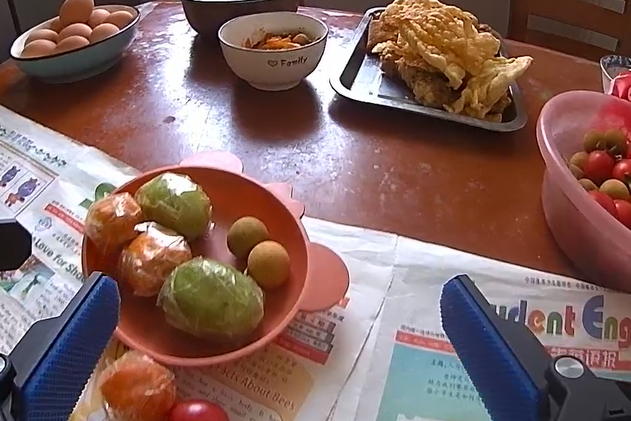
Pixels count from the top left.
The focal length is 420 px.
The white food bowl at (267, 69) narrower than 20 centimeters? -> Yes.
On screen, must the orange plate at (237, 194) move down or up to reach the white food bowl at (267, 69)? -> Up.
